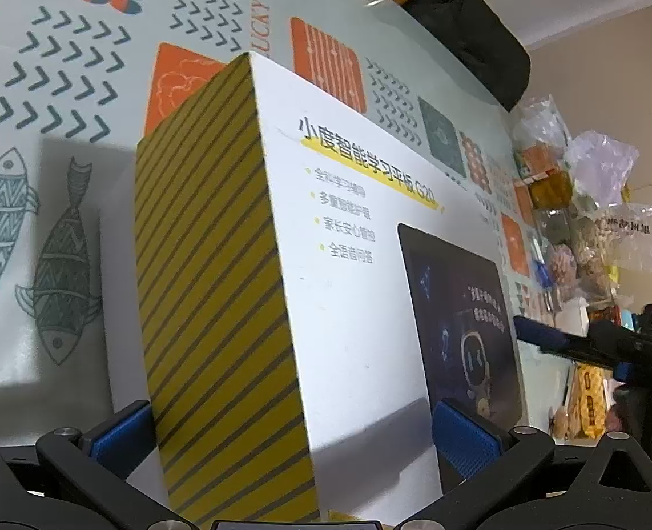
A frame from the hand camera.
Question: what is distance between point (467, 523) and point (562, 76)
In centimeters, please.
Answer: 136.7

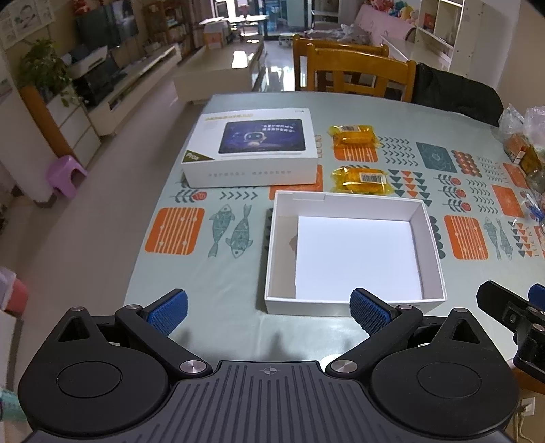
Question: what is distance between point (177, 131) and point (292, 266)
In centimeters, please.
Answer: 196.0

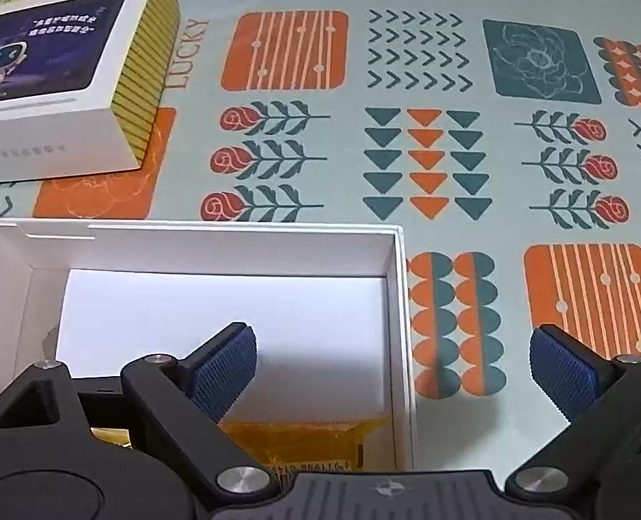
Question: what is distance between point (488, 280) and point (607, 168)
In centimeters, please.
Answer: 14.6

